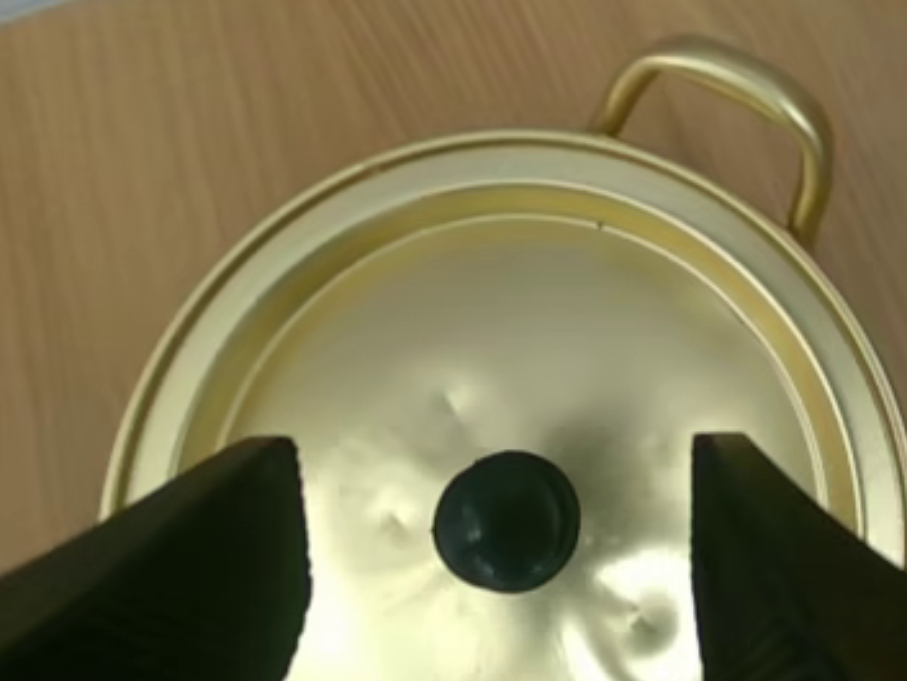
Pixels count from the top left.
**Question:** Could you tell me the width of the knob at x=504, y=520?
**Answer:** about 0.027 metres

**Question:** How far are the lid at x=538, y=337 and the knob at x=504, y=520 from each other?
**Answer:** about 0.042 metres

